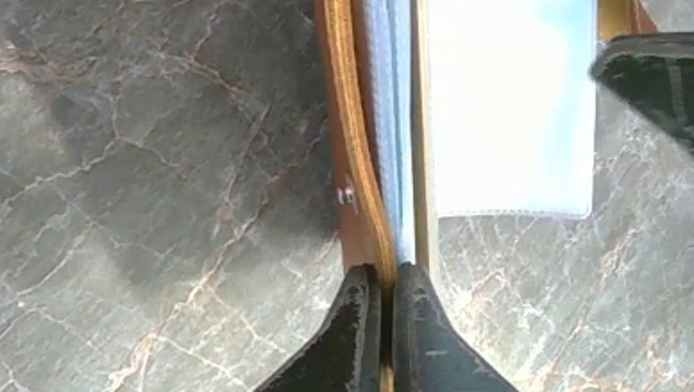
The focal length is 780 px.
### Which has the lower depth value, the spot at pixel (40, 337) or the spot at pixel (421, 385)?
spot at pixel (421, 385)

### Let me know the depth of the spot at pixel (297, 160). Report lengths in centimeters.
21.0

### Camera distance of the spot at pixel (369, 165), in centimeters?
12.3

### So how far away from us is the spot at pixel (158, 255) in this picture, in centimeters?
19.3

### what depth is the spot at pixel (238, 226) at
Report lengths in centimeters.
20.4

